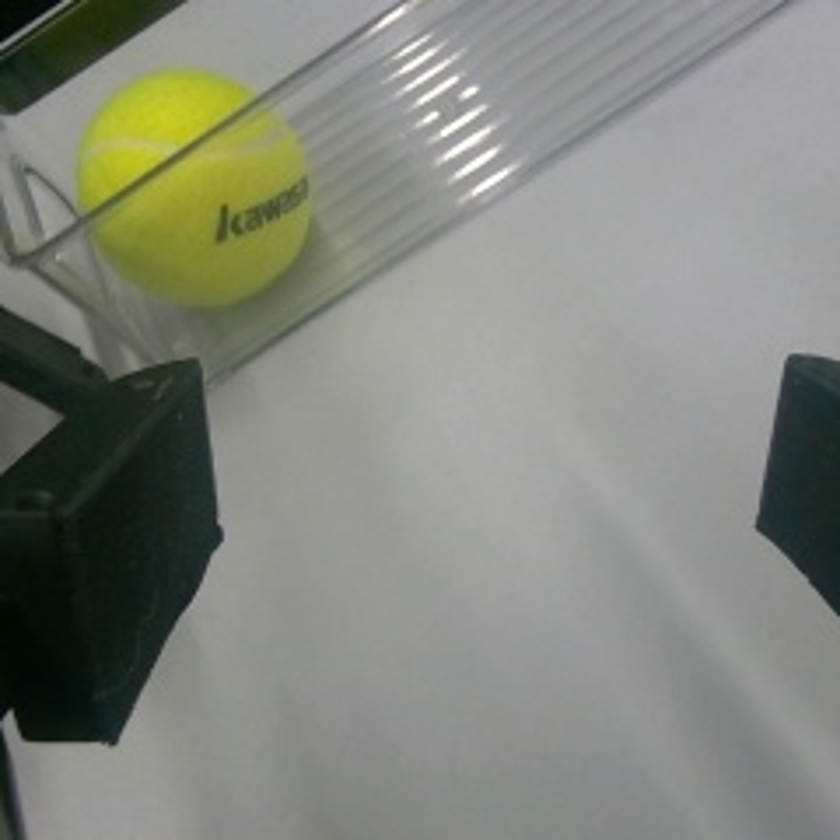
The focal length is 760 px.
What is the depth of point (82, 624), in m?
0.070
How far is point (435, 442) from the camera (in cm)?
20.9
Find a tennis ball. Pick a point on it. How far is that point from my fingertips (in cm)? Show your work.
Where the fingertips would meet: at (496, 463), depth ≈ 11.2 cm
Tennis ball: at (204, 236), depth ≈ 20.9 cm
Forward = object depth - fingertip depth = 20.9 - 11.2 = 9.7 cm
Right of the fingertips ≈ -7.2 cm
Down from the fingertips ≈ -5.7 cm
Total distance = √(forward² + right² + down²) = √(9.7² + (-7.2)² + (-5.7)²) = 13.4 cm
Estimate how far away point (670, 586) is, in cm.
17.3
